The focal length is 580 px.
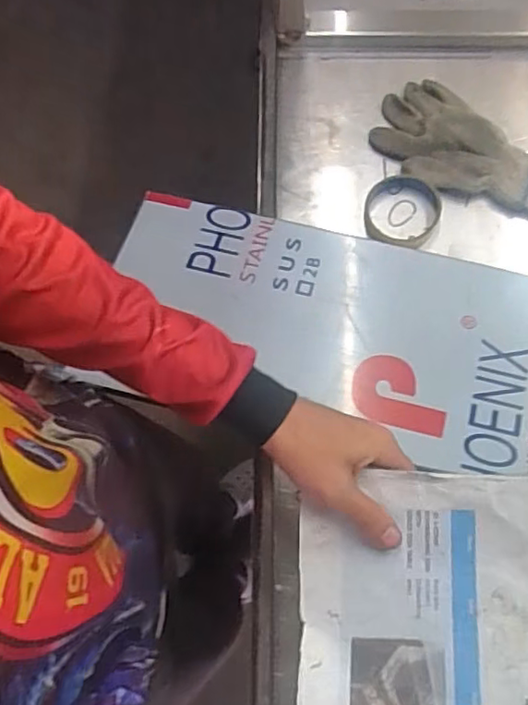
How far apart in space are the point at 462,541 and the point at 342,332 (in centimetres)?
23.2

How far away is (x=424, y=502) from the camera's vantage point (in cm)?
40.9

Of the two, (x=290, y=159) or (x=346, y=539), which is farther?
(x=290, y=159)

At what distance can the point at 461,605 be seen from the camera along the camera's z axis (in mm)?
398

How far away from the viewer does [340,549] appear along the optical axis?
422 mm

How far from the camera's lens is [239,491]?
1305 mm

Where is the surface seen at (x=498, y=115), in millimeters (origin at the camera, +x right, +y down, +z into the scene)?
(277, -280, 638)

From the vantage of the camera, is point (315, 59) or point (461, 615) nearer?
point (461, 615)

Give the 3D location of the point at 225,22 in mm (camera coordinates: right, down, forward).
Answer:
(-106, -1010, 1773)

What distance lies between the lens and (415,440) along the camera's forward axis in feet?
1.70

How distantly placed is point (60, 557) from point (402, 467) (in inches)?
9.04

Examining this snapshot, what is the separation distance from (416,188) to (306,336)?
0.21 m

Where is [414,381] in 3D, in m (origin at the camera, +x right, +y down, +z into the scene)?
(0.145, 0.027, 0.537)

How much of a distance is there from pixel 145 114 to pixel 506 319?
1842 mm

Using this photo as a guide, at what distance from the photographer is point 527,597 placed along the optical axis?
388mm

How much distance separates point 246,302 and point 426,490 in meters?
0.27

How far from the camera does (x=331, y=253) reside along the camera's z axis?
1.947 feet

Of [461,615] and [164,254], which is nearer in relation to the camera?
[461,615]

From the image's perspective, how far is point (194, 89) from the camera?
6.447ft

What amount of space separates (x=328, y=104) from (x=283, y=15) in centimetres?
35.3

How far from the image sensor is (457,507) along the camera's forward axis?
0.40 metres

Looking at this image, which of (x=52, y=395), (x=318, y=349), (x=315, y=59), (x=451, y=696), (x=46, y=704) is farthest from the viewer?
(x=315, y=59)

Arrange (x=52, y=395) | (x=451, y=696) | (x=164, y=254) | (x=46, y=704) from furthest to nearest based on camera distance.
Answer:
(x=164, y=254)
(x=52, y=395)
(x=451, y=696)
(x=46, y=704)
